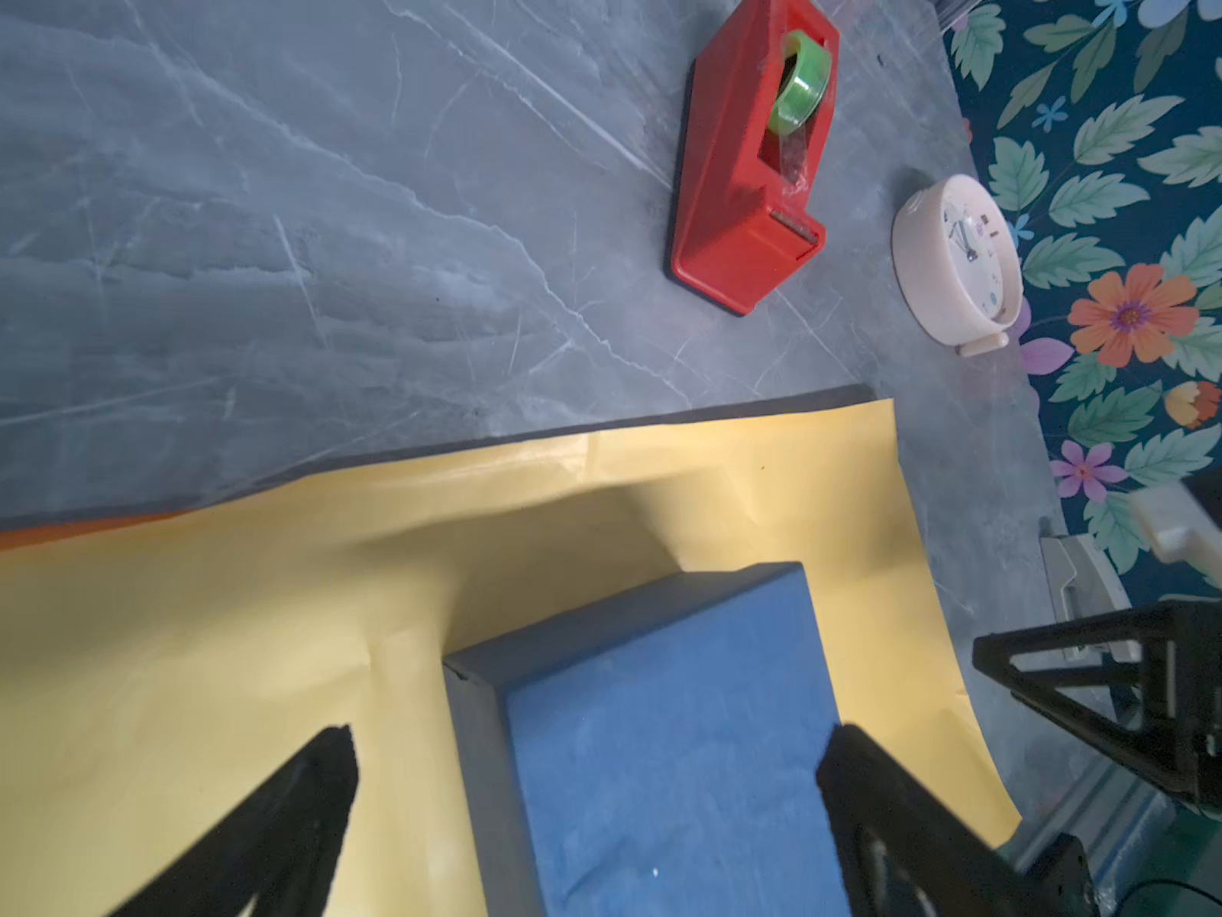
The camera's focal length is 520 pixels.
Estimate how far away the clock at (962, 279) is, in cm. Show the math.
True span ≈ 13.6 cm
Endpoints: (930, 187), (988, 350)
Span in the image = √((988 − 930)² + (350 − 187)²) = 173 px
Distance = focal length × true span / span in the image = 520 × 13.6 / 173 = 40.9 cm
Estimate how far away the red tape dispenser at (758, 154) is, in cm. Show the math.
True span ≈ 7.3 cm
Endpoints: (685, 147), (819, 161)
Span in the image = √((819 − 685)² + (161 − 147)²) = 135 px
Distance = focal length × true span / span in the image = 520 × 7.3 / 135 = 28.1 cm
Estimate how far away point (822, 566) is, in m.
0.32
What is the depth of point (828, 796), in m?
0.09
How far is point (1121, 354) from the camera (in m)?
0.51
